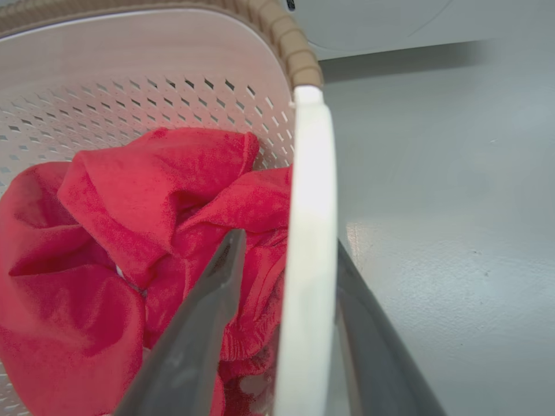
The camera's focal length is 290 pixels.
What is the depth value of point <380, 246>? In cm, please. 19.4
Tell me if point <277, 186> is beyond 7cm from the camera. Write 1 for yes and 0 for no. 1
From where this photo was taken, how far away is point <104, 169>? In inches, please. 5.8
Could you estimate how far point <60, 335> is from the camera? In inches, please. 5.7
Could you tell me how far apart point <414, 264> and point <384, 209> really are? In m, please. 0.043
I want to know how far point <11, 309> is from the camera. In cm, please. 14.3
